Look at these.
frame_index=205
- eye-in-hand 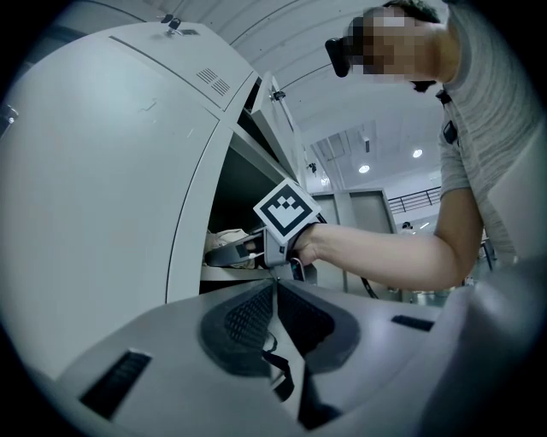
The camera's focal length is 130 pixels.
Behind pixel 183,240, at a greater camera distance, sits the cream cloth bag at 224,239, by 10.7 centimeters.
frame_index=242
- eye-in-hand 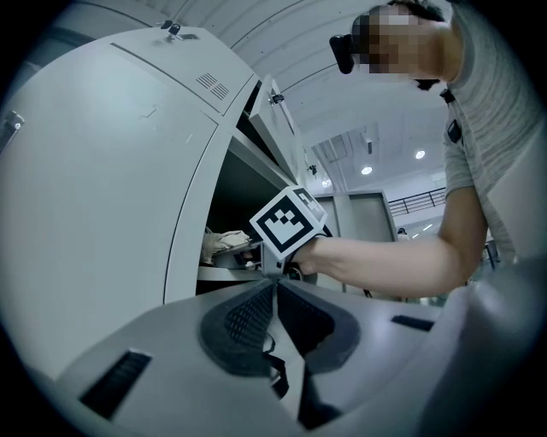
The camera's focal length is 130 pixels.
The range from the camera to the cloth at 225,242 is 19.8 centimeters.
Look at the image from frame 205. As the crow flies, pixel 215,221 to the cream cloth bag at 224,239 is 31.5 centimeters.
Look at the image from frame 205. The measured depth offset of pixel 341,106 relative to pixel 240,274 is 106.2 centimeters.
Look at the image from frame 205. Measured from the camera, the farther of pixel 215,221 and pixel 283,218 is pixel 215,221.
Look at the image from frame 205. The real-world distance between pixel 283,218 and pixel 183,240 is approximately 11.7 centimeters.
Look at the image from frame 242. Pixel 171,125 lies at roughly 9.9 centimeters from the camera.
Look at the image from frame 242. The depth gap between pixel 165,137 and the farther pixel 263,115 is 9.5 centimeters.
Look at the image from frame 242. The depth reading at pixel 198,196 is 11.6 centimeters.
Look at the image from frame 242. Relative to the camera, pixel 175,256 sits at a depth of 8.8 centimeters.
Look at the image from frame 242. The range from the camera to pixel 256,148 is 22.5 centimeters.
